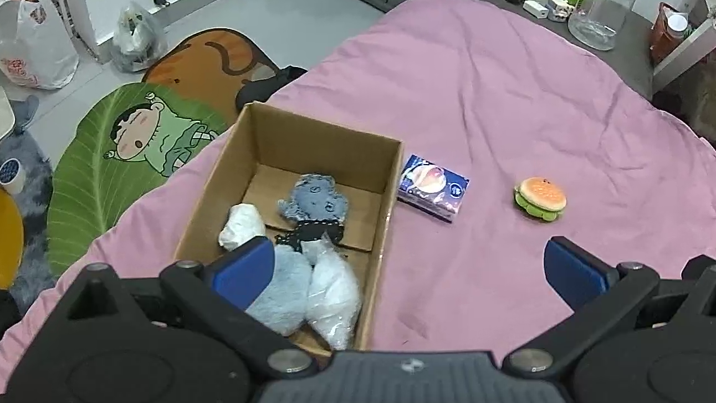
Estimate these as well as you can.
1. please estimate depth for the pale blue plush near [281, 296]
roughly 11.2 inches
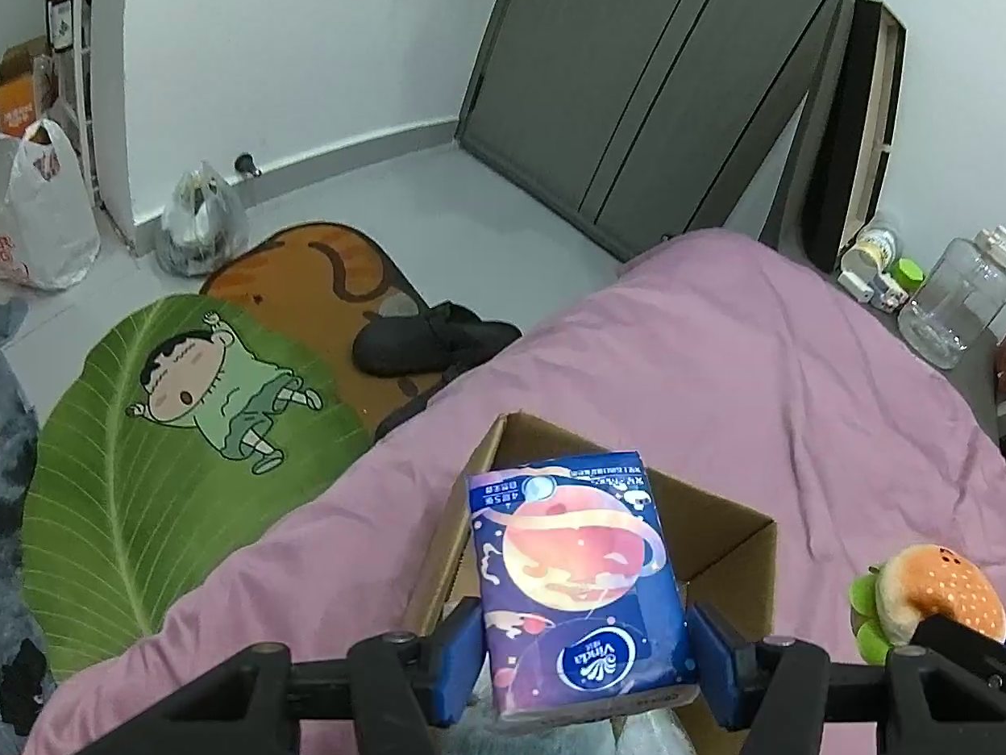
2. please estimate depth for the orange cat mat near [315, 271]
roughly 40.3 inches
